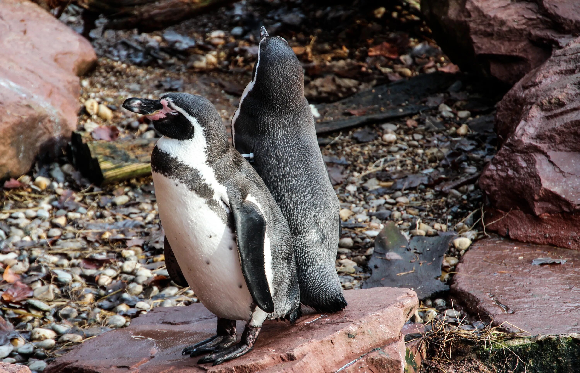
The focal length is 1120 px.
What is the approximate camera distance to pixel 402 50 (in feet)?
42.6

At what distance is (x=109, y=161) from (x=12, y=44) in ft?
5.44

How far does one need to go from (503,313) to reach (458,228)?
86.1 inches

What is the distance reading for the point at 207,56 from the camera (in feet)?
42.2

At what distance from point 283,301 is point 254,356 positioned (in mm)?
389

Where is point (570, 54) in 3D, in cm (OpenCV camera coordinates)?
(202, -95, 801)

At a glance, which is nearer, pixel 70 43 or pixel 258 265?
pixel 258 265

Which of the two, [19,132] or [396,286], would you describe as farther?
[19,132]

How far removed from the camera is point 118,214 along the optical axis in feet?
28.1

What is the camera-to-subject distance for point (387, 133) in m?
10.3

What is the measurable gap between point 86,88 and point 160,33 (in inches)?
125

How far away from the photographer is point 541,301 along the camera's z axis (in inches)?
230

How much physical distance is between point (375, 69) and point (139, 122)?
3.23 m

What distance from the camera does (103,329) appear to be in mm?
6379

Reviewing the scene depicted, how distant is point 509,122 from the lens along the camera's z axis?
837 cm

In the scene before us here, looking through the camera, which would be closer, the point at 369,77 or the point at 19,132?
the point at 19,132

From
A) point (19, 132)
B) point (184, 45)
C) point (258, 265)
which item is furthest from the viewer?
point (184, 45)

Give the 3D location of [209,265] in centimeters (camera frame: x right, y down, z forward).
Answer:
(-33, 32, 448)

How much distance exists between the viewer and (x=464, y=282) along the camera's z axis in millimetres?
6551

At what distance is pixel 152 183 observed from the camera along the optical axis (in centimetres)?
928

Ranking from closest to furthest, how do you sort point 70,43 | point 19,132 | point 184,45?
point 19,132 < point 70,43 < point 184,45

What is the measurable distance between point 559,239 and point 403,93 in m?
4.50

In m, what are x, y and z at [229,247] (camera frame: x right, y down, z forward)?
(-0.24, 0.24, 4.41)
